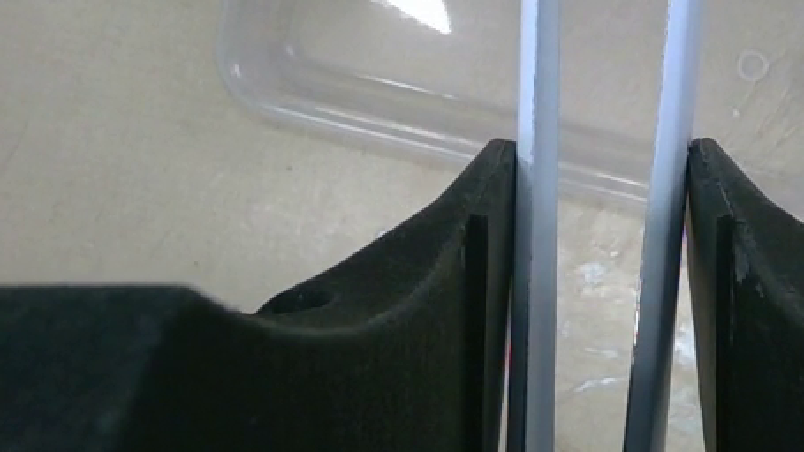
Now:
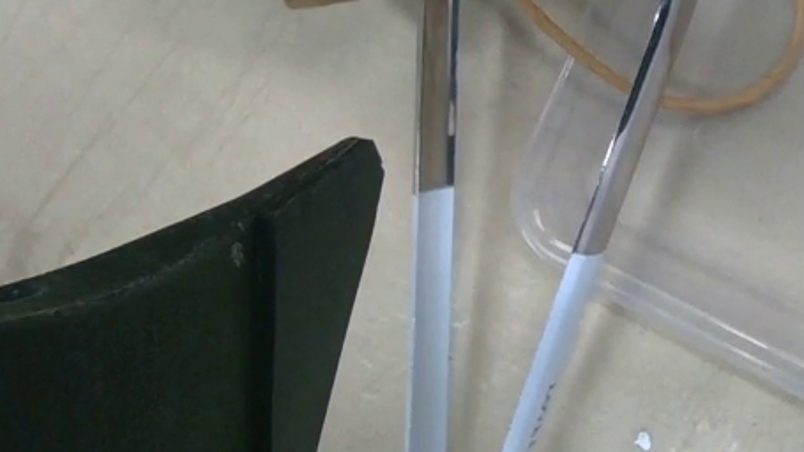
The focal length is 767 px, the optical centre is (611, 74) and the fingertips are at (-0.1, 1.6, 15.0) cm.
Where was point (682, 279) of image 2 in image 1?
[385, 103]
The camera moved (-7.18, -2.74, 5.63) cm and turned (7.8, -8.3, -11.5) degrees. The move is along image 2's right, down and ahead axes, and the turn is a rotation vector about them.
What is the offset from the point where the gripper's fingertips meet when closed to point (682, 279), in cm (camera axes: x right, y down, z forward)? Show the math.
Same point in image 1: (385, 103)
Lens distortion: small
Without the rotation = (385, 103) rotated by (-7.8, 8.3, 11.5) degrees = (488, 172)
Parallax in x = 488 - 682 = -194 px
Pixels from centre = 488 - 611 = -123 px
Depth = (focal length × move right - pixels from centre × move ahead) / parallax = (767 × (-7.18) - (-123) × 5.63) / (-194) = (-5507.06 - (-692.49)) / (-194) = -4814.57 / (-194) = 24.8 cm
Right of the camera = (x - centre x) × depth / focal length = (682 - 611) × 24.8 / 767 = 2.3 cm
Down from the camera = (y - centre y) × depth / focal length = (279 - 74) × 24.8 / 767 = 6.6 cm
Offset = (right, down, depth) - fingertips = (2.3, 6.6, 24.8) - (-0.1, 1.6, 15.0) = (2.4, 5.0, 9.8) cm
Would closing now pinch that exact spot? no
